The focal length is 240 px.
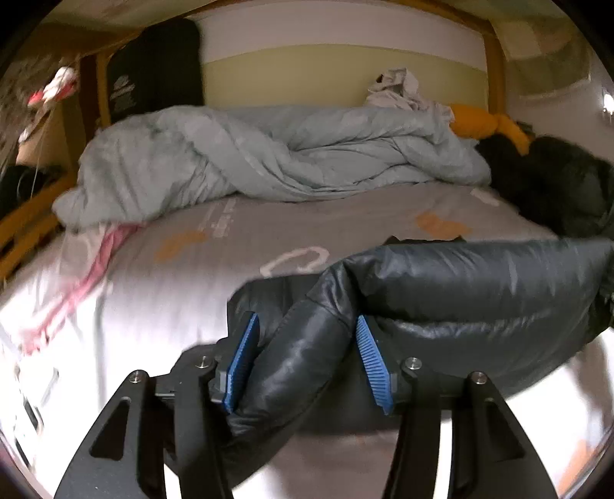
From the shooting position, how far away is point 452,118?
0.73 m

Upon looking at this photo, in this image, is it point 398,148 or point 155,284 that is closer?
point 155,284

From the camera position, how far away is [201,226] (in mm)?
543

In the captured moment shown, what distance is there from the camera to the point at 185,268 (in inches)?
15.79

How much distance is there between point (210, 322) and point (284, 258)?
0.570ft

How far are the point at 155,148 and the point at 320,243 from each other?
569 millimetres

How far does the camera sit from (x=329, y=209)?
0.56 meters

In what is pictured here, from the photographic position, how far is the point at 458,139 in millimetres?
597

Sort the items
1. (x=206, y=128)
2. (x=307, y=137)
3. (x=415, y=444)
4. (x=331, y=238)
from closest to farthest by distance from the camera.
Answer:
(x=415, y=444) < (x=331, y=238) < (x=206, y=128) < (x=307, y=137)

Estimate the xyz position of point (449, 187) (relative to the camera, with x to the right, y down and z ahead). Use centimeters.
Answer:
(47.0, -22.7, 64.5)

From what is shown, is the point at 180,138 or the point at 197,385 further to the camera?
the point at 180,138

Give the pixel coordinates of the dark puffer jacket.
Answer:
(479, 284)

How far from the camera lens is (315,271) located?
0.38m

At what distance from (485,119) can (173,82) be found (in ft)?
4.51

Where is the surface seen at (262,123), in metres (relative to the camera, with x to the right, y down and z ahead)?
(-0.133, -0.417, 0.648)

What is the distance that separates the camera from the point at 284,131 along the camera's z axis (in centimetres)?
63.3

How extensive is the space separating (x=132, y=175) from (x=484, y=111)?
1.42 m

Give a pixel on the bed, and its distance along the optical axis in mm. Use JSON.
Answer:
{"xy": [172, 307], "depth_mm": 315}

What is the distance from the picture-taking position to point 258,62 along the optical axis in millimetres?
729
